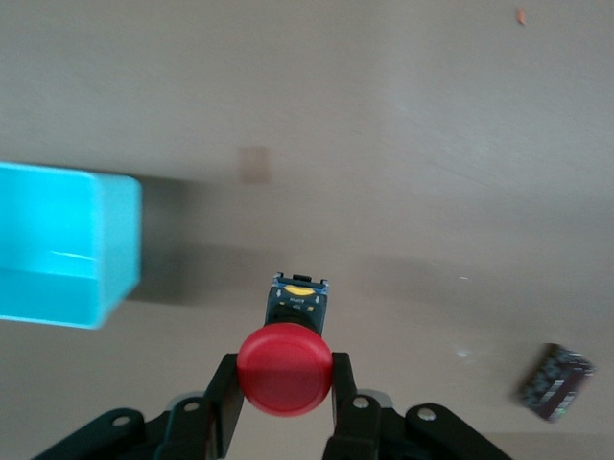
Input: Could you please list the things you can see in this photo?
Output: I can see a light blue bin, a round red object, a small dark blue item with a yellow spot, a small dark brown item, a tiny orange-red bit and black gripper fingers on a grey surface.
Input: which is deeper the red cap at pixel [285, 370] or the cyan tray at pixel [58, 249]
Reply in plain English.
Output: The cyan tray is more distant.
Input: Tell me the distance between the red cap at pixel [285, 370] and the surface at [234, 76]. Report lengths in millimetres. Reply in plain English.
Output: 232 mm or so.
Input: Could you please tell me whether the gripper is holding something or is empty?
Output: The gripper is holding a round red object between its fingers.
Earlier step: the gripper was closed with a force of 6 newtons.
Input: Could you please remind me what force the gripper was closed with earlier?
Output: 6 newtons
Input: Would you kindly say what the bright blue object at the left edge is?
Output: It looks like a plastic bin or tray.
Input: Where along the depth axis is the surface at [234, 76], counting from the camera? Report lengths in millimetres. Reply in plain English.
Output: I'd say 287 mm.
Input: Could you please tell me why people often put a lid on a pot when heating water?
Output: A lid traps heat and steam, so the water boils faster and uses less energy.
